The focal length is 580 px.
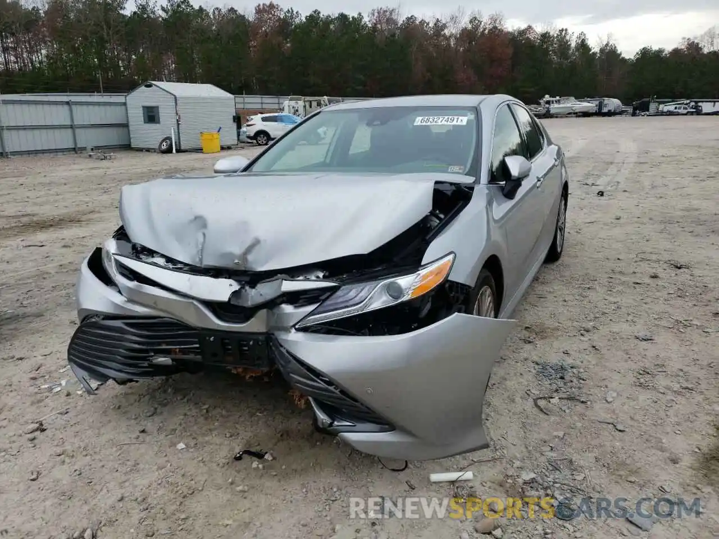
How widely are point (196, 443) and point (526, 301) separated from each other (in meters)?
2.93

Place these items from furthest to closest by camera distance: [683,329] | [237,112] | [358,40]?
[358,40], [237,112], [683,329]

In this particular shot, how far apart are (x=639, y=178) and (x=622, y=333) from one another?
9.25m

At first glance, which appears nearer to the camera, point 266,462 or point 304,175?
point 266,462

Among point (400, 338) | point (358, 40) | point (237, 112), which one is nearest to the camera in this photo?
point (400, 338)

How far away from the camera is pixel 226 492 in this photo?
2.44 m

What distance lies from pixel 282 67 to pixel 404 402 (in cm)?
6363

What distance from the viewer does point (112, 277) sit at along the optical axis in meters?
2.76

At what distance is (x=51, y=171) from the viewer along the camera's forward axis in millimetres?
15836

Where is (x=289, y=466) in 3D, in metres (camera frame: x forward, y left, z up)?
(2.59, 0.31, -0.88)

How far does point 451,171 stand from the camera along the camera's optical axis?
138 inches

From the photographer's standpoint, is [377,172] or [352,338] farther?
[377,172]

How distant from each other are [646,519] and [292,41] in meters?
66.3

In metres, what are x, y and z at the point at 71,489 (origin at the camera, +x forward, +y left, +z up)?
(2.46, 1.22, -0.93)

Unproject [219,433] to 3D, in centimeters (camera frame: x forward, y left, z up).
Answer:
(283, 68, -80)

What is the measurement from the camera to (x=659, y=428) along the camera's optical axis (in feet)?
9.45

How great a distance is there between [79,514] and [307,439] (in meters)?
0.99

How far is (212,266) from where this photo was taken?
8.16ft

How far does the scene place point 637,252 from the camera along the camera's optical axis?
6.13 metres

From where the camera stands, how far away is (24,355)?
3725mm

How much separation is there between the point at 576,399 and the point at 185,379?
218cm

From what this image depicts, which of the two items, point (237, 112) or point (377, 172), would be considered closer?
point (377, 172)

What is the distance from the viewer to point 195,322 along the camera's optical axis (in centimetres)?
242
